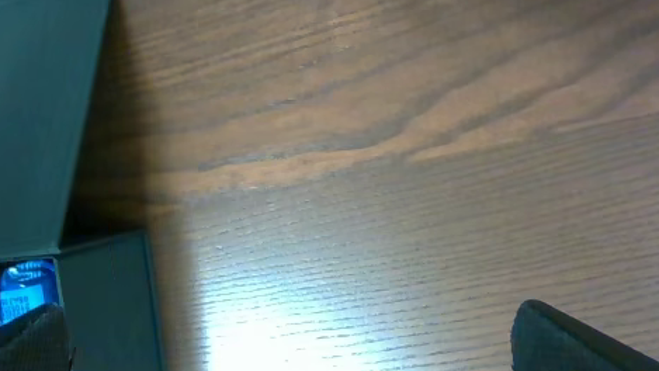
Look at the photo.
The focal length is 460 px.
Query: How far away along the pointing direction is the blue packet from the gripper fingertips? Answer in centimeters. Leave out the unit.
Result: 10.7
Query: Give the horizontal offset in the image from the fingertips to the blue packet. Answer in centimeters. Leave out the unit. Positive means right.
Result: -12.7
